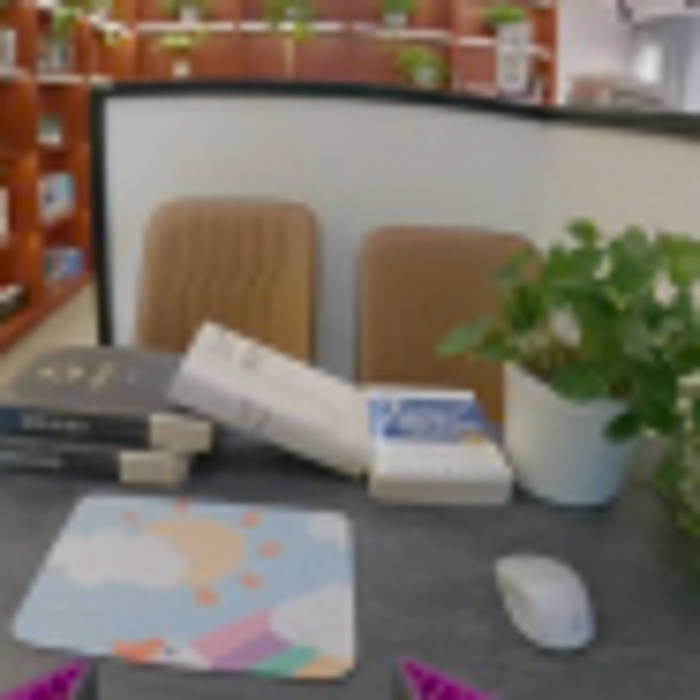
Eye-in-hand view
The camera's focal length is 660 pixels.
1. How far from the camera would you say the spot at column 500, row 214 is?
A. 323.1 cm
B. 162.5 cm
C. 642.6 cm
B
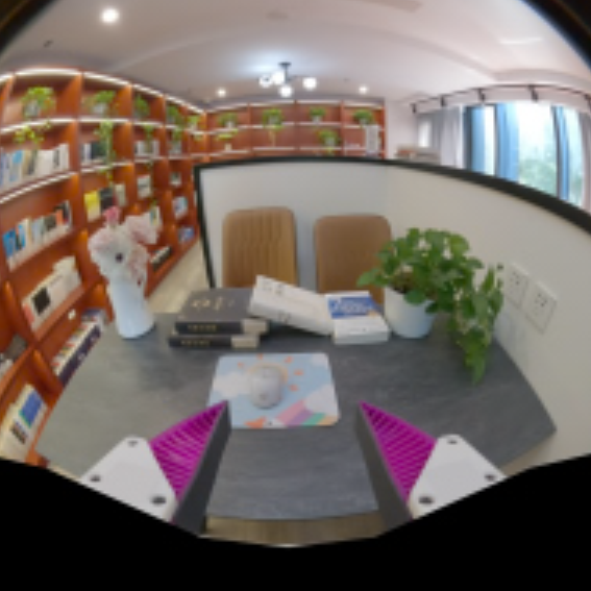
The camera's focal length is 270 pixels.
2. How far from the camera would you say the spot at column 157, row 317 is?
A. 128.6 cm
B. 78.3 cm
B
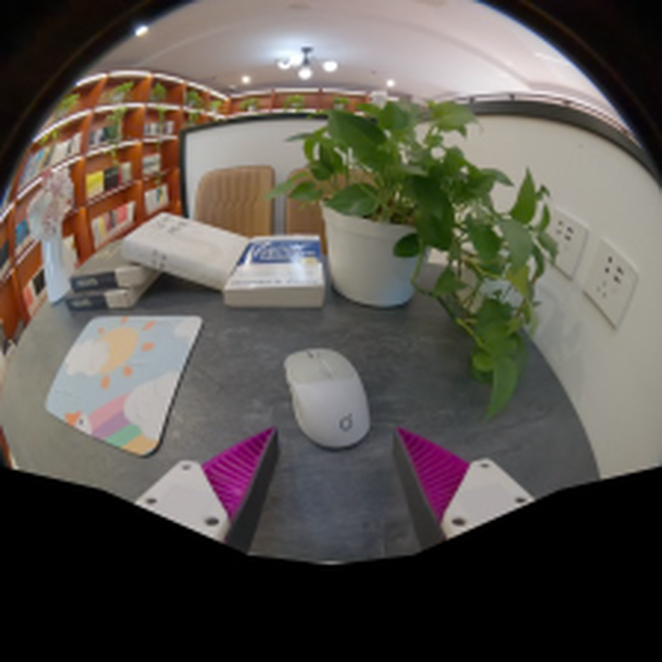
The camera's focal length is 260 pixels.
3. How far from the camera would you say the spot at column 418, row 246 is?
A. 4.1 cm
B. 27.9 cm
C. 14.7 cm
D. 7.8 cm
B
